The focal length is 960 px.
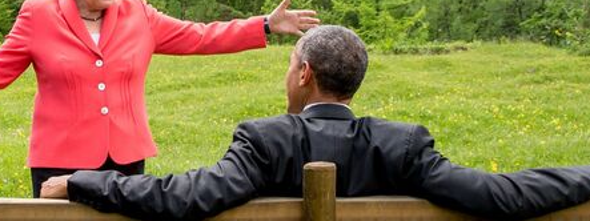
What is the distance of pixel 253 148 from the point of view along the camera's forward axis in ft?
10.6

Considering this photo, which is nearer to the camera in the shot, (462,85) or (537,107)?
(537,107)

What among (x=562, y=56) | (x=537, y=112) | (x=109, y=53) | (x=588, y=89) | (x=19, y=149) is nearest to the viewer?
(x=109, y=53)

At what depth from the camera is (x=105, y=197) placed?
2.91m

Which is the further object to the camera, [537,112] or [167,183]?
[537,112]

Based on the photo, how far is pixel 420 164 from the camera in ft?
10.4

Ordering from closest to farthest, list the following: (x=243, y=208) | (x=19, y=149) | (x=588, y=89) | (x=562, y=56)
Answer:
(x=243, y=208) → (x=19, y=149) → (x=588, y=89) → (x=562, y=56)

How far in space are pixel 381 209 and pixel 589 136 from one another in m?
12.3

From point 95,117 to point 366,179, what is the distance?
172cm

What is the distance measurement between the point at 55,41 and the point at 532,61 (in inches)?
881

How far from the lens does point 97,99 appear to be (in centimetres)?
449

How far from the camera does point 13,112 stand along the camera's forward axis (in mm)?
18271

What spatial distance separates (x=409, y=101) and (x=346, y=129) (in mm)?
15793

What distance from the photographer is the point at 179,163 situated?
1262cm

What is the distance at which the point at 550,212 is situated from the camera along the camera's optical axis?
3.00 m

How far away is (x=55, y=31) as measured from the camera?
4524 millimetres

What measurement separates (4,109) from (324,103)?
16.0 meters

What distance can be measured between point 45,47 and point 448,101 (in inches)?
576

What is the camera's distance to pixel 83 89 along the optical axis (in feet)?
14.7

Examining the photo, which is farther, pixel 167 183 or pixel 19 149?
pixel 19 149

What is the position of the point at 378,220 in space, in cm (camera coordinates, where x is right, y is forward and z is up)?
(25, 290, -33)

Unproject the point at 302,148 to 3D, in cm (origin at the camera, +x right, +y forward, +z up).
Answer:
(3, 330, -13)

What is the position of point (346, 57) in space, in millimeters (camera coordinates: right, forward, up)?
(196, 3640, 199)
